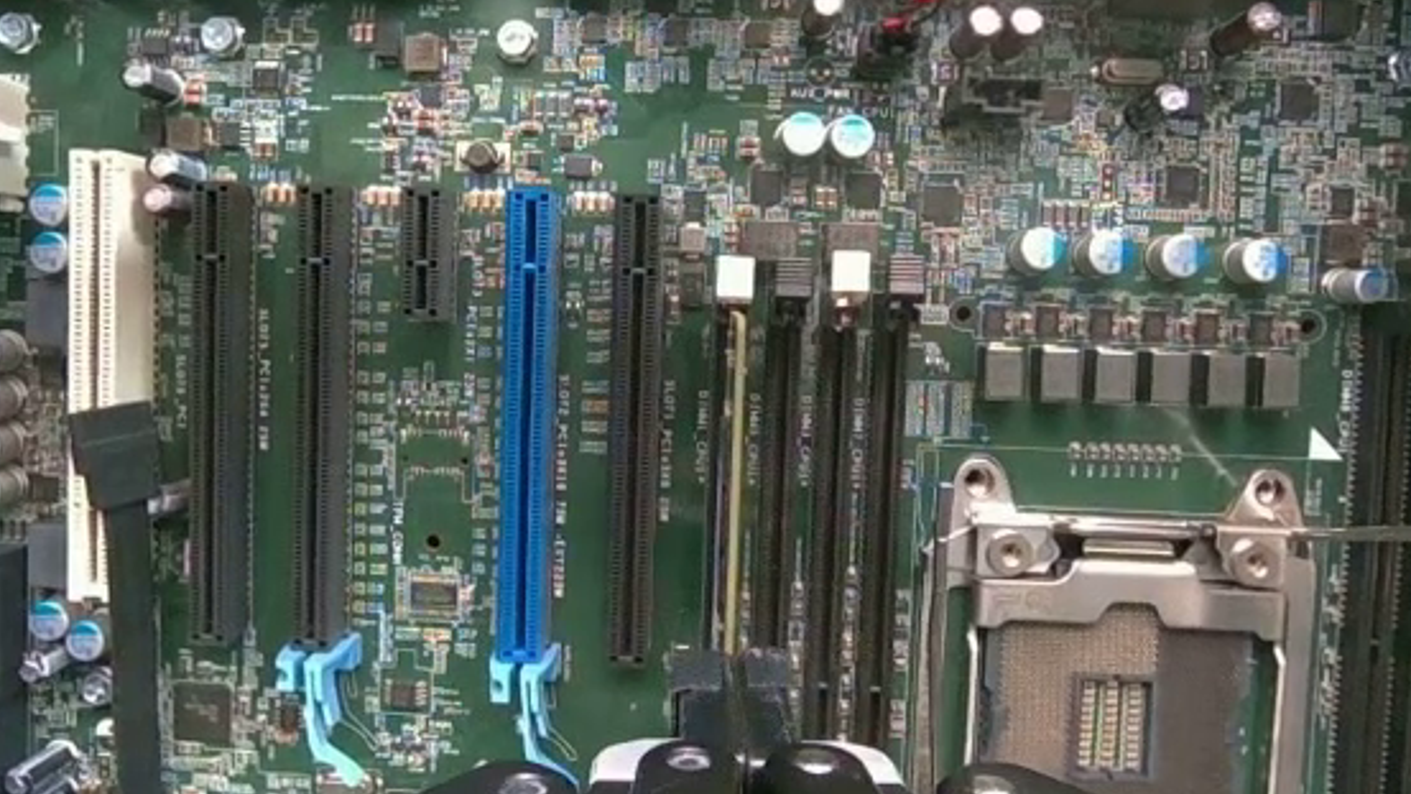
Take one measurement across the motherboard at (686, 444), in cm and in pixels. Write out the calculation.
Actual span ≈ 26.9 cm
Endpoints: (18, 456), (1365, 433)
Span in pixels = √((1365 − 18)² + (456 − 433)²) = 1347 px
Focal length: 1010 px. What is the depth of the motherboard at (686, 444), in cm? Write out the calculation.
Depth = focal length × actual span / span in pixels = 1010 × 26.9 / 1347 = 20.2 cm
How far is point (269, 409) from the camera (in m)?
0.202
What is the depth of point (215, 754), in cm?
20.6
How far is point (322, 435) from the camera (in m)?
0.194
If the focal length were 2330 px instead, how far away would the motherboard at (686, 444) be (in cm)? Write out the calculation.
Depth = focal length × actual span / span in pixels = 2330 × 26.9 / 1347 = 46.5 cm
